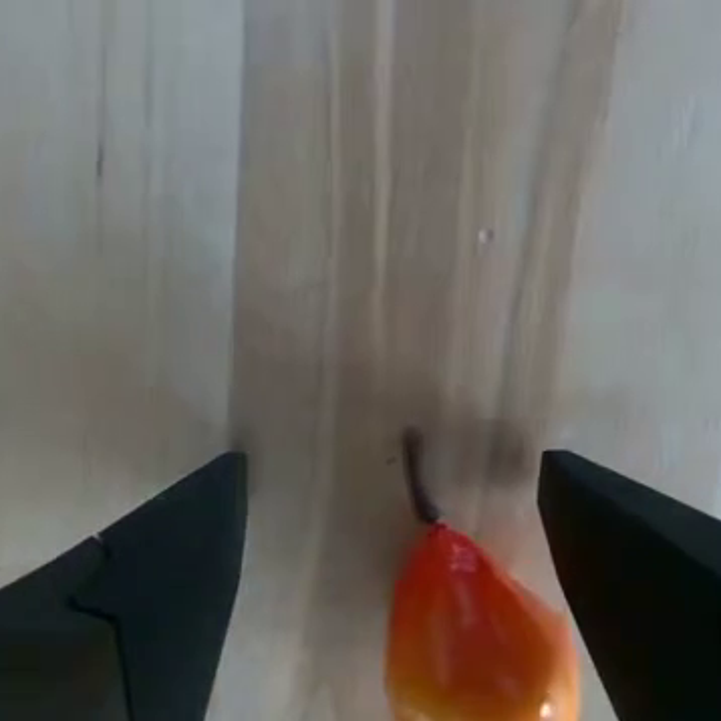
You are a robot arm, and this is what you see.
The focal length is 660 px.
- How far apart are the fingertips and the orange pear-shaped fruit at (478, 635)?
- 1.1 inches
